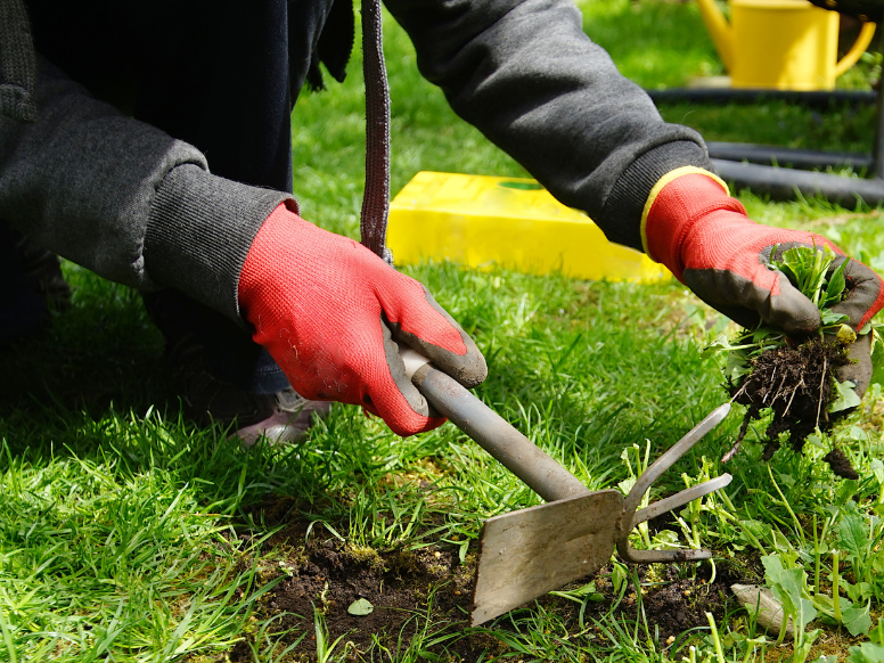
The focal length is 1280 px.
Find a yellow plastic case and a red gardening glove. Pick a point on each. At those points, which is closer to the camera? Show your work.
Yellow plastic case: pixel (505, 229), depth ~ 138.0 cm
Red gardening glove: pixel (348, 321), depth ~ 84.1 cm
Comparison: 84.1 < 138.0
Answer: red gardening glove
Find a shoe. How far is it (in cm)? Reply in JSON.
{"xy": [242, 403], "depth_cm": 105.1}
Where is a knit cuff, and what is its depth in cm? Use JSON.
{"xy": [205, 234], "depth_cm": 85.1}
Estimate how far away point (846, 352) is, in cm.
92.5
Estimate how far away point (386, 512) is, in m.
0.97
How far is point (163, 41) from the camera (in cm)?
99.1
